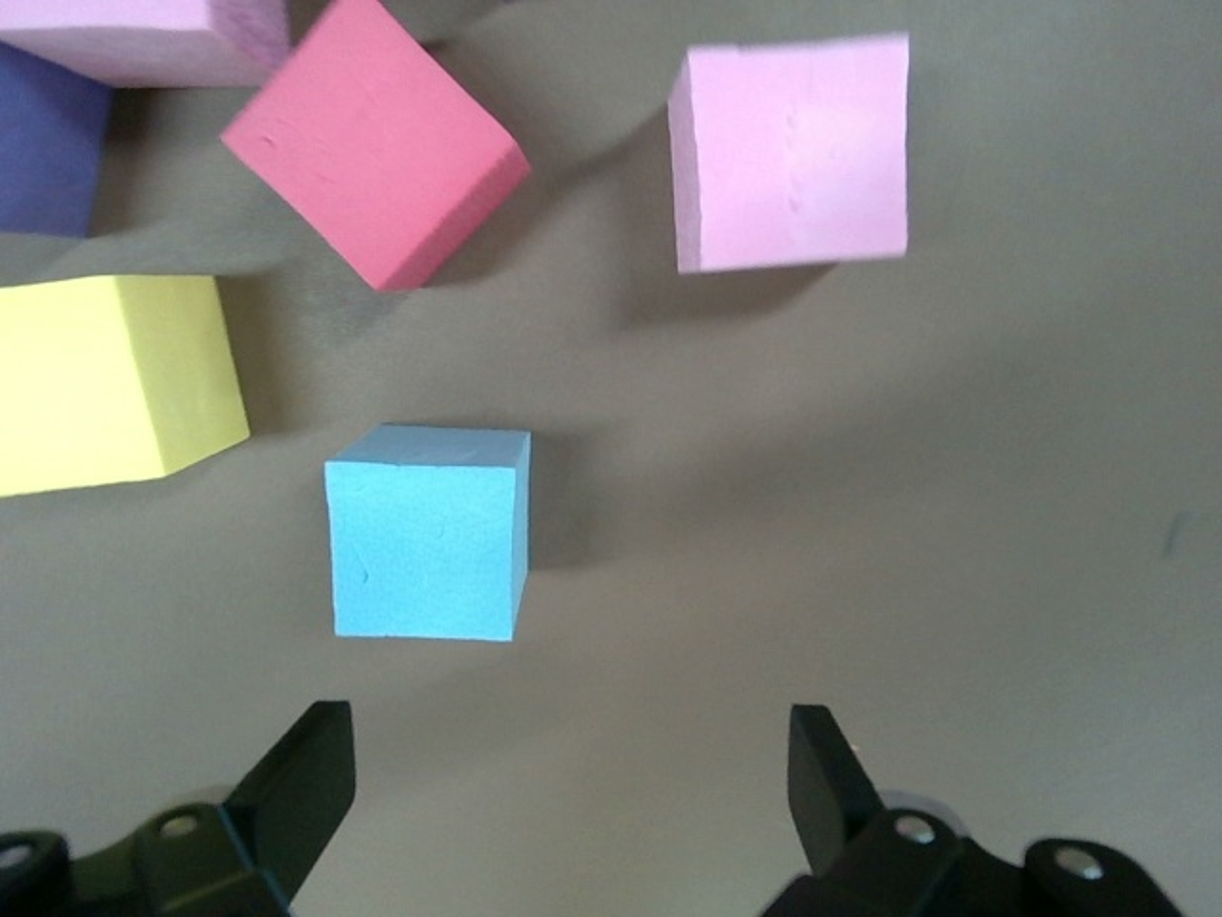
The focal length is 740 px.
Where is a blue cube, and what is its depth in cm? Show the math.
Pixel: (52, 109)
Endpoints: (56, 65), (56, 234)
Apparent size = 234 - 65 = 169 px
Actual size ≈ 5.3 cm
Distance from the camera = focal length × actual size / apparent size = 740 × 5.3 / 169 = 23.2 cm
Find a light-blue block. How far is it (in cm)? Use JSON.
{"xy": [426, 501], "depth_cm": 23.0}
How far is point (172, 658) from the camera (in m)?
0.308
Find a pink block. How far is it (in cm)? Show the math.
Pixel: (363, 132)
Endpoints: (305, 219), (446, 73)
Apparent size = √((446 - 305)² + (219 - 73)²) = 203 px
Actual size ≈ 5.7 cm
Distance from the camera = focal length × actual size / apparent size = 740 × 5.7 / 203 = 20.8 cm
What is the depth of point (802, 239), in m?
0.218
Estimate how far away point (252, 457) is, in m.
0.288
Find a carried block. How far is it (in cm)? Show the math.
Pixel: (117, 363)
Endpoints: (102, 278), (126, 481)
Apparent size = √((126 - 102)² + (481 - 278)²) = 204 px
Actual size ≈ 6.1 cm
Distance from the camera = focal length × actual size / apparent size = 740 × 6.1 / 204 = 22.1 cm
